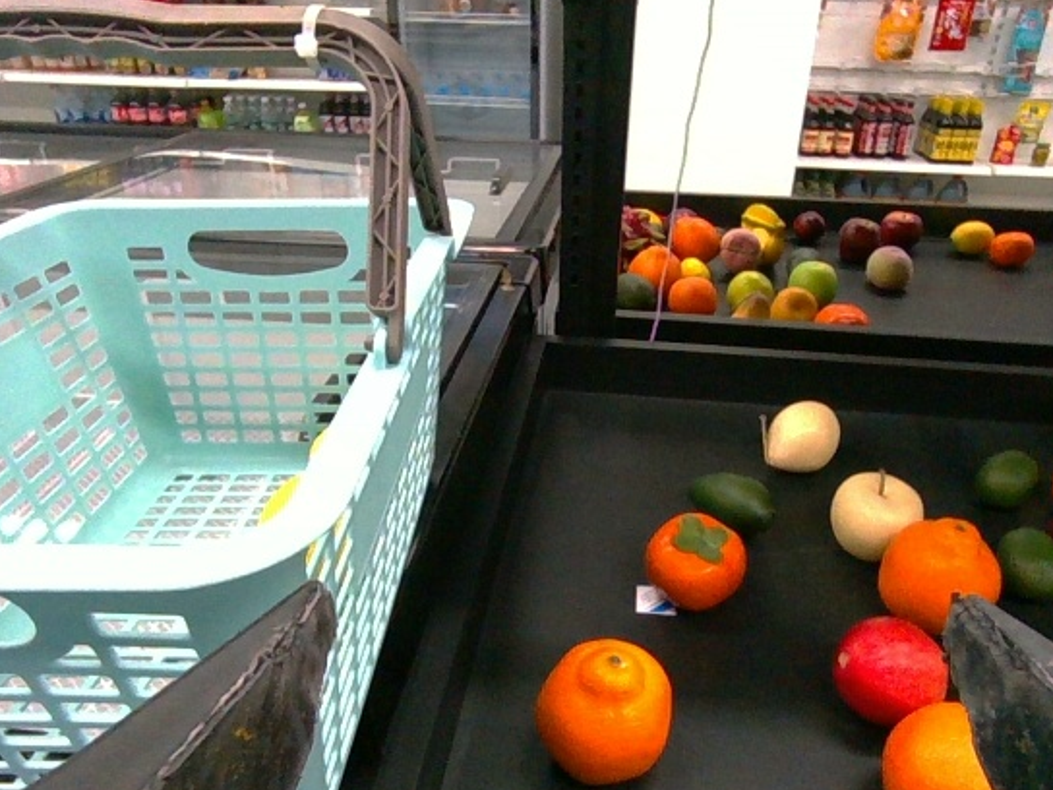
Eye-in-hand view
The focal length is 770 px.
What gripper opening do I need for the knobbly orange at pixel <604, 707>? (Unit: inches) 3.6 in.
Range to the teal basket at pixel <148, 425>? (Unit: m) 0.551 m.
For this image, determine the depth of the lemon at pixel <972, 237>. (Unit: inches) 61.8 in.
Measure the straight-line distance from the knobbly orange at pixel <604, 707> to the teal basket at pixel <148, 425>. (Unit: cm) 37.8 cm.
